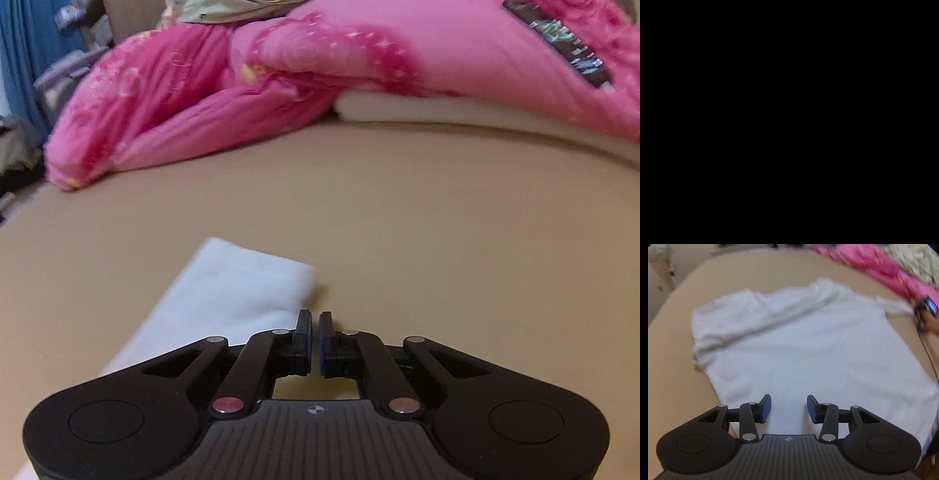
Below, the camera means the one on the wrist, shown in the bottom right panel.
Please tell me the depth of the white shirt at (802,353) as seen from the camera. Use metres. That's 0.222m.
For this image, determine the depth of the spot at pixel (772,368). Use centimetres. The camera is 20.1cm from the spot at pixel (772,368).
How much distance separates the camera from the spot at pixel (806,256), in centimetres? The spot at pixel (806,256) sits about 85.1cm away.
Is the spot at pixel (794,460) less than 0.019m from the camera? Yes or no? No
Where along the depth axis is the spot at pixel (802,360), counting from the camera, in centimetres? Roughly 21.4cm from the viewpoint.
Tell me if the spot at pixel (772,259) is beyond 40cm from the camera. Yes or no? Yes
